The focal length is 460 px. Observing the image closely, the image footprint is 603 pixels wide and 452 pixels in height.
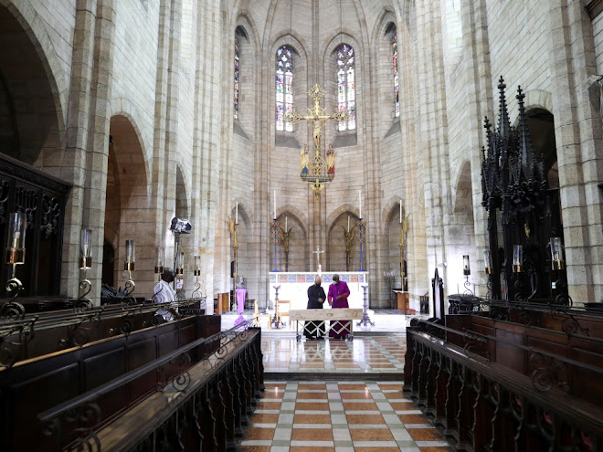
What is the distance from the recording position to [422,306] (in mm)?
16379

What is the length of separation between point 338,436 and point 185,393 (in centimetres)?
201

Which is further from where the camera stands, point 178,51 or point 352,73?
point 352,73

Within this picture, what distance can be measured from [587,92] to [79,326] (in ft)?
24.0

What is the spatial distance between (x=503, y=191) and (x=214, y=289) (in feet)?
39.1

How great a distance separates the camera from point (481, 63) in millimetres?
11209

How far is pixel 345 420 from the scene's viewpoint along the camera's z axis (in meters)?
4.69

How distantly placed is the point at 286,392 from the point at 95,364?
3094 mm

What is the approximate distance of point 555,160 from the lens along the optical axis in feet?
36.9

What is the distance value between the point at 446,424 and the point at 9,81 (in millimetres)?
7507

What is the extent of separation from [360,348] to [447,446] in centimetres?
525

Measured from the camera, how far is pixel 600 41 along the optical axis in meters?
6.79

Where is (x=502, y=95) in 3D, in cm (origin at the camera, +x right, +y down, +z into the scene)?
(364, -237, 832)

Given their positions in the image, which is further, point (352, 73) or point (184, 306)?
point (352, 73)

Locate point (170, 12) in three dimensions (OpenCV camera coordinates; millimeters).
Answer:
(-3369, -5506, 12082)

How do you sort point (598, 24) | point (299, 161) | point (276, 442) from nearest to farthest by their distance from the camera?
point (276, 442)
point (598, 24)
point (299, 161)

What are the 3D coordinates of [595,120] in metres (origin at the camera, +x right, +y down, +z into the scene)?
(4.35, -1.56, 6.74)

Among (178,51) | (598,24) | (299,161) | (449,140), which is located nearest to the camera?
(598,24)

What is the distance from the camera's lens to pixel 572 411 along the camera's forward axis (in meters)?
2.01

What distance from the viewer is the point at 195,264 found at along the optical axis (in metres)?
13.4

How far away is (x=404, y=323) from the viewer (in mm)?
13608

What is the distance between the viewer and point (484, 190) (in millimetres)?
9093

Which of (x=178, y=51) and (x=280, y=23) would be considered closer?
(x=178, y=51)
